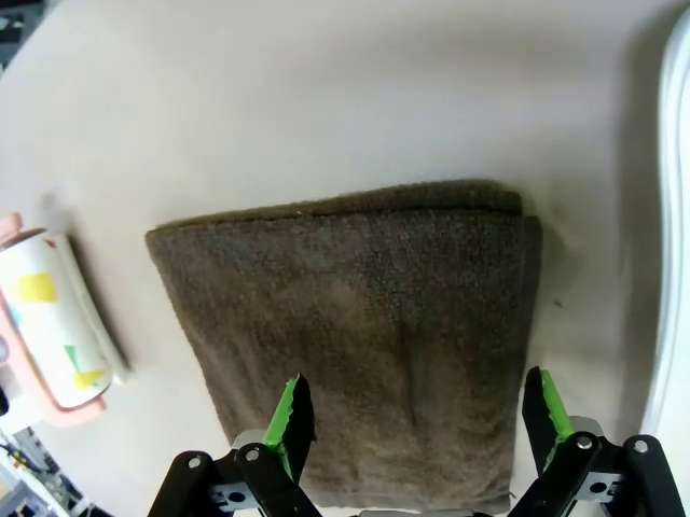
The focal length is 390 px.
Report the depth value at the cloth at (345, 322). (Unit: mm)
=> 147
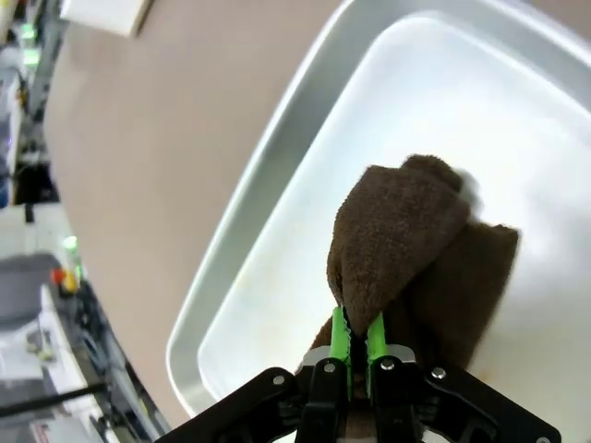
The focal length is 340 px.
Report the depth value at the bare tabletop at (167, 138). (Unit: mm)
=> 287
